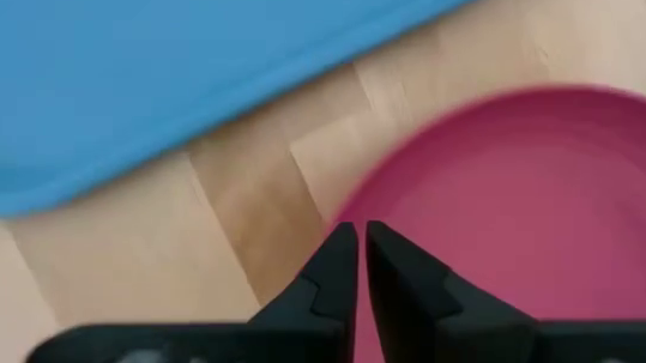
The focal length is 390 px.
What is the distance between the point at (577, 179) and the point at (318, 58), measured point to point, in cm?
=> approx. 16.2 cm
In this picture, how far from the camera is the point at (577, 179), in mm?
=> approx. 220 mm
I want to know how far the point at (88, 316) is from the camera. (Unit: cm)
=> approx. 19.7 cm
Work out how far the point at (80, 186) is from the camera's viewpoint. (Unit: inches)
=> approx. 7.0 in
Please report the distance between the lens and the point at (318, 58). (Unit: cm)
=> approx. 18.6 cm
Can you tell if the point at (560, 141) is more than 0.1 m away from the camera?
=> yes
